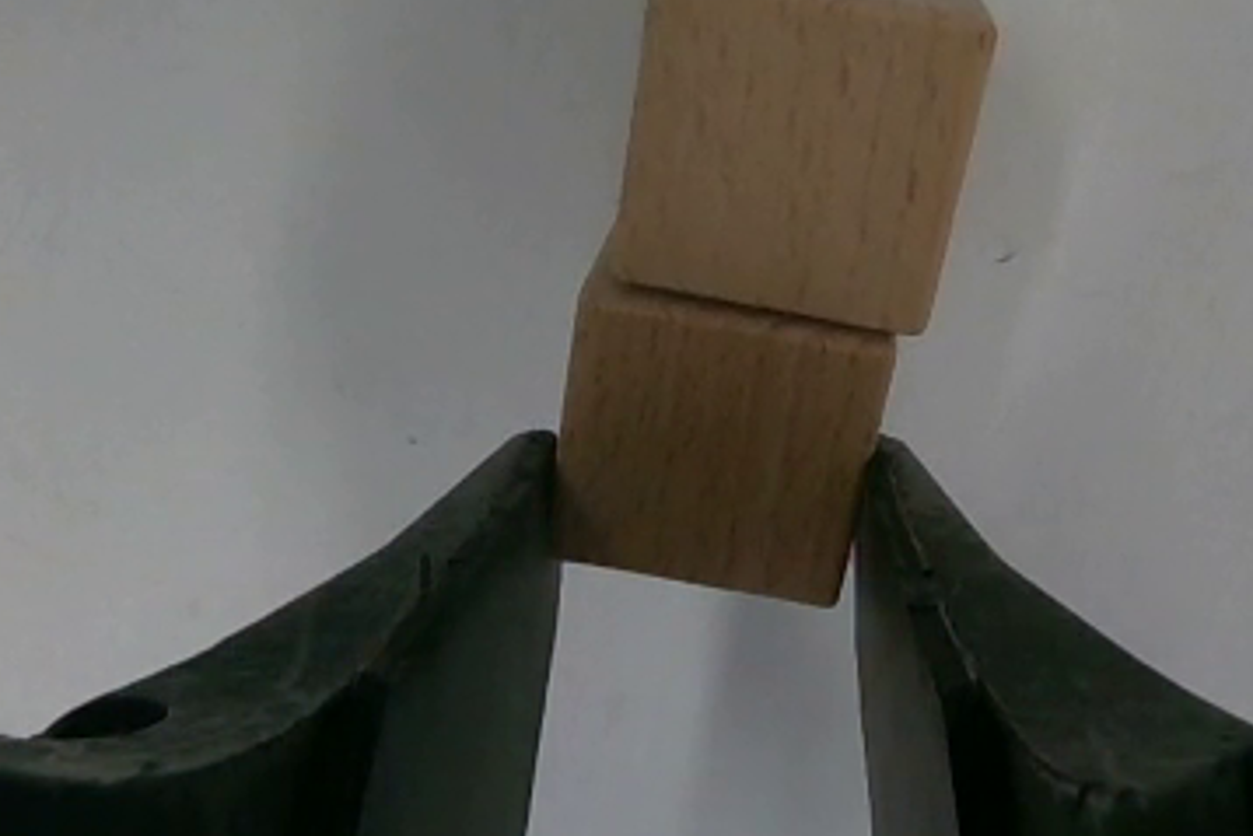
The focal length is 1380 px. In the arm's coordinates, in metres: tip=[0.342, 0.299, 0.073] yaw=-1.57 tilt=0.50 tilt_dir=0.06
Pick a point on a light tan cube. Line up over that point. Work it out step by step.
Light tan cube: at (715, 452)
Spot straight below the gripper: (706, 464)
Offset right in the image ≈ 0.002 m
Offset up in the image ≈ 0.009 m
Image right, in the arm's axes = (cos(yaw), sin(yaw)) = (cos(-1.57), sin(-1.57)) = (0.001, -1.000)
Image up, in the arm's axes = (-sin(yaw), cos(yaw)) = (1.000, 0.001)
Move = offset right × image right + offset up × image up = 0.002 × (0.001, -1.000) + 0.009 × (1.000, 0.001) = (0.009, -0.002) m
New position = tip + move = (0.342, 0.299) + (0.009, -0.002) = (0.351, 0.297) m
Distance to move = √(0.009² + (-0.002)²) = 0.009 m
Lined up already (within 0.02 m)? 0.009 < 0.02, so yes
